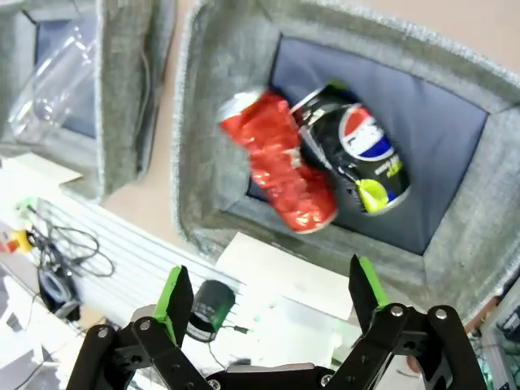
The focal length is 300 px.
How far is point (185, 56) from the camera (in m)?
0.175
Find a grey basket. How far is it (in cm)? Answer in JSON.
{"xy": [230, 40], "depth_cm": 21.0}
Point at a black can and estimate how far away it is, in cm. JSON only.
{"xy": [344, 136], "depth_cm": 22.2}
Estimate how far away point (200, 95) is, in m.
0.216
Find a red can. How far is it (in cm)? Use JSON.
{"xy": [257, 119], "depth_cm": 21.1}
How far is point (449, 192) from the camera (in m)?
0.250
